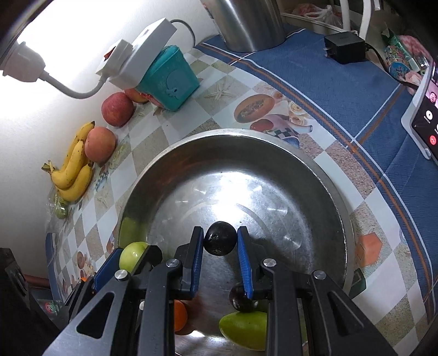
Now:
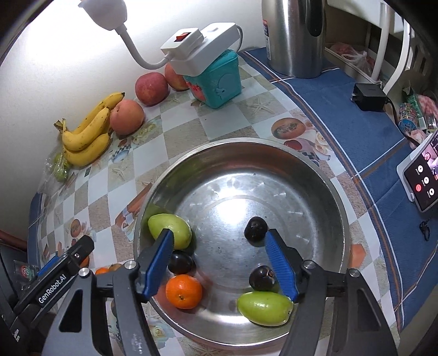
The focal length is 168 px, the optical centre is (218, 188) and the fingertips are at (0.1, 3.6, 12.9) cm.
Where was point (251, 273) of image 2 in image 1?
[230, 292]
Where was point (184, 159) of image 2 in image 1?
[142, 175]
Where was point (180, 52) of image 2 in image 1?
[110, 70]
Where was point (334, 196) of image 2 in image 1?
[321, 178]
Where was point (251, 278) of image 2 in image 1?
[230, 298]
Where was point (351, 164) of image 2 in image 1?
[341, 130]
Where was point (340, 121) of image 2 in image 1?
[316, 82]
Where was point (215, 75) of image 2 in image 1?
[159, 77]
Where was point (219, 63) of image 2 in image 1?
[159, 64]
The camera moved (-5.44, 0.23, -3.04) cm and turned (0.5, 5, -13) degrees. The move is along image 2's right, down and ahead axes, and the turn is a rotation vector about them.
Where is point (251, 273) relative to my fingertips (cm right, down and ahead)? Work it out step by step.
In image 1: (230, 292)
Lens distortion: too large to triangulate
Depth ~ 15.4 cm
Right of the camera ~ 3.5 cm
Down from the camera ~ 8.7 cm
From the fingertips = (right, down, depth) - fingertips = (3.5, 8.7, 15.4) - (0.1, 3.6, 12.9) = (3.4, 5.1, 2.5) cm
Is that point where the fingertips would close? no
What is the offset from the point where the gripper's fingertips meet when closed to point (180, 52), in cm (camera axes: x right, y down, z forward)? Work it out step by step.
In image 1: (110, 70)
Lens distortion: too large to triangulate
Depth ~ 14.9 cm
Right of the camera ~ -4.5 cm
Down from the camera ~ -16.2 cm
From the fingertips = (right, down, depth) - fingertips = (-4.5, -16.2, 14.9) - (0.1, 3.6, 12.9) = (-4.6, -19.8, 2.0) cm
Is that point where the fingertips would close? no
